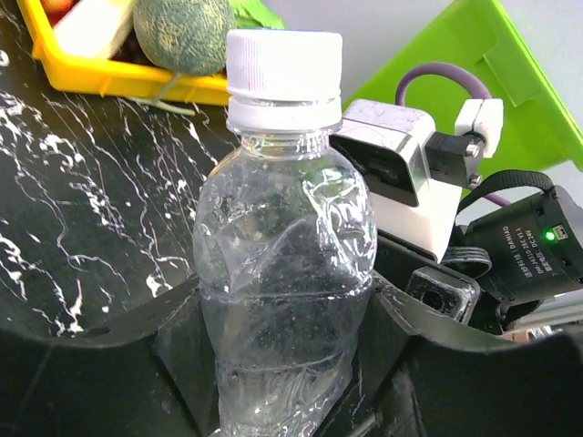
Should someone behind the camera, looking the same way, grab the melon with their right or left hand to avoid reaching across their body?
left
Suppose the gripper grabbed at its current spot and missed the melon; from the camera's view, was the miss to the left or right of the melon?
right
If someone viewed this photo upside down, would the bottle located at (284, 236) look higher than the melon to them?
yes
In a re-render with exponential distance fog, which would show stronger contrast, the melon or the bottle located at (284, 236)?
the bottle
